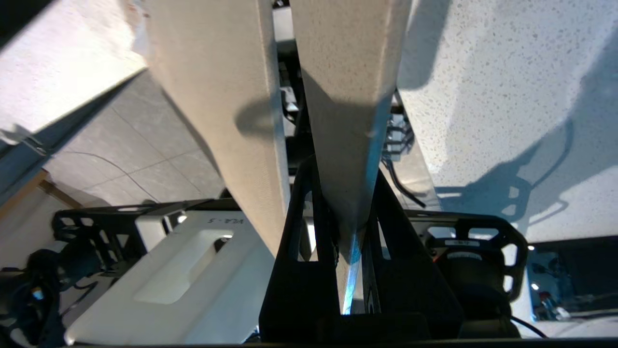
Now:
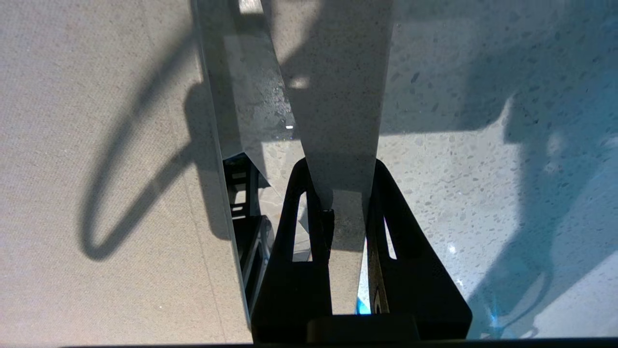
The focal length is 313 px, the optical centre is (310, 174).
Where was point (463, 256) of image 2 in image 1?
[488, 67]
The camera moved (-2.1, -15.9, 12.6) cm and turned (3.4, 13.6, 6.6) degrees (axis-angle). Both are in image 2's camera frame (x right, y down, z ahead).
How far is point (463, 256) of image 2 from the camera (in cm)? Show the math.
Same point in image 1: (488, 67)
Lens distortion: small
With the camera's turn undone = (488, 67) rotated by (-3.4, -13.6, -6.6) degrees = (387, 83)
Disparity in y = 83 − 256 = -173 px
Pixels from centre = 83 − 174 = -91 px
Depth = (focal length × move down − pixels from centre × move ahead) ÷ disparity = (313 × (-15.9) − (-91) × 12.6) ÷ (-173) = (-4976.7 − (-1146.6)) ÷ (-173) = -3830.1 ÷ (-173) = 22.1 cm
